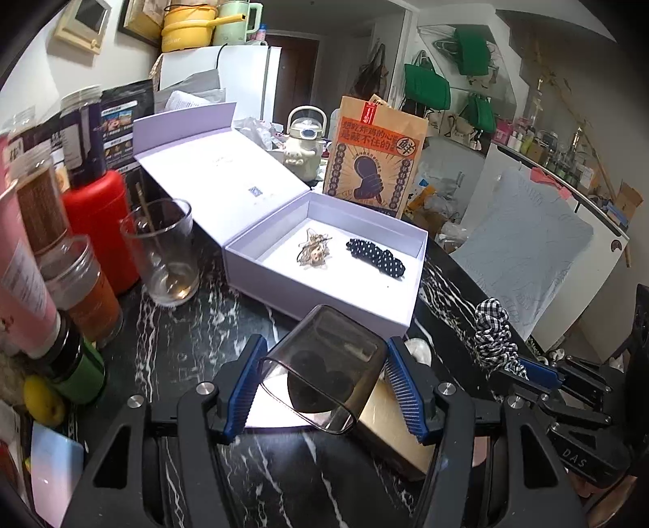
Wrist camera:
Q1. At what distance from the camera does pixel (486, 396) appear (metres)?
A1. 0.22

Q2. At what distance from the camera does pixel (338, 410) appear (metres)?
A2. 0.10

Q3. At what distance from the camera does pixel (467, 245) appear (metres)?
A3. 0.83

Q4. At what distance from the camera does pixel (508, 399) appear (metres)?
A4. 0.06

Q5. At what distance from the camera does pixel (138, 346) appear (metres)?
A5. 0.21

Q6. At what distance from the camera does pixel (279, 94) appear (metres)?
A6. 3.01

